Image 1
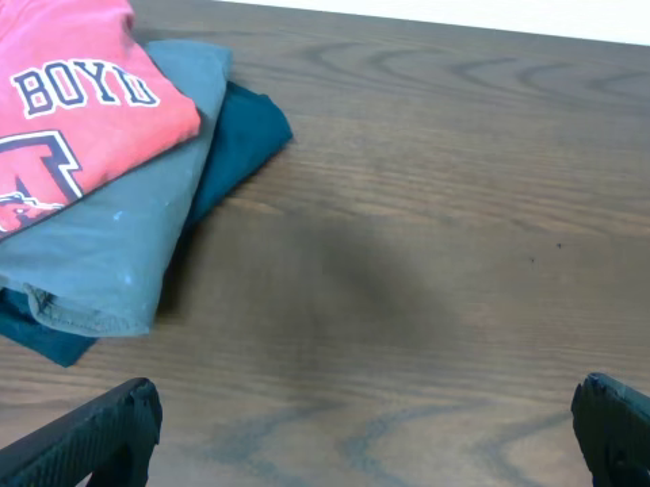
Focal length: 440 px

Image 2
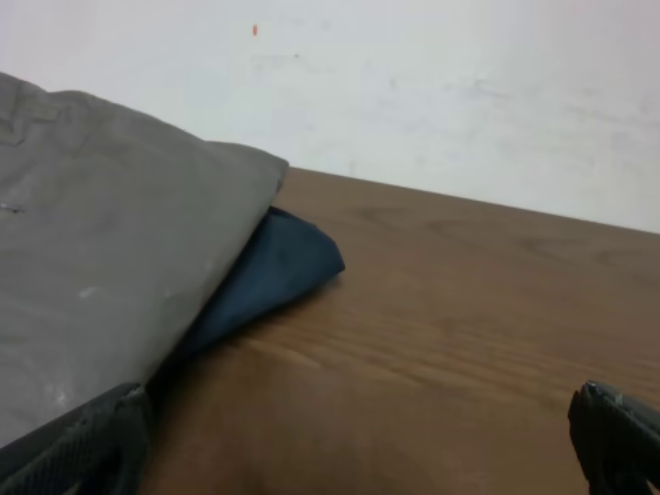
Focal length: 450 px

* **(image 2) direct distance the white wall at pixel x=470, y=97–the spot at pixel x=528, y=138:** 3.7 in
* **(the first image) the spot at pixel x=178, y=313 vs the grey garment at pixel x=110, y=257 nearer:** the grey garment at pixel x=110, y=257
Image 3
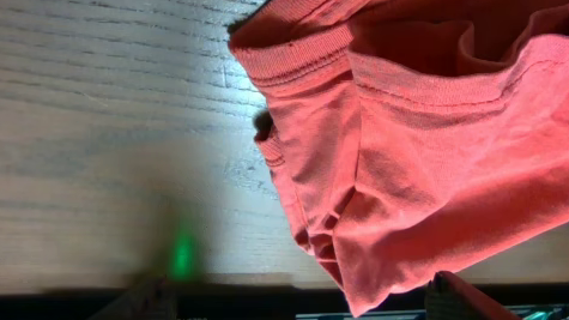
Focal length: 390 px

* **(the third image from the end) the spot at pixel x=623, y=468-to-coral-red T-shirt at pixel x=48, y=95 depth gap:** 9.8 in
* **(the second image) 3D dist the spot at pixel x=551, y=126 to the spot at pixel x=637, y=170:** 5.2 in
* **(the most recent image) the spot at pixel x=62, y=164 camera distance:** 7.7 in
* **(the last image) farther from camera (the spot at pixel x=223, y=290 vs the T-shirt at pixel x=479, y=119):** the spot at pixel x=223, y=290
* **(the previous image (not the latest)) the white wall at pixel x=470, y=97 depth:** 21.1 in
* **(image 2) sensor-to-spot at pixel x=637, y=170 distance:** 21.6 in
